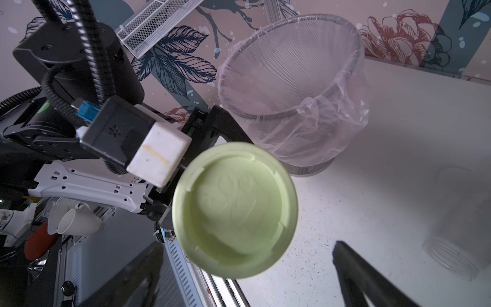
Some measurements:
- sideways offset of the pinkish plastic bag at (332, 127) from fingertips (centimeters; use signs: + is left): -13
- depth reading for the pinkish plastic bag (centimeters): 26
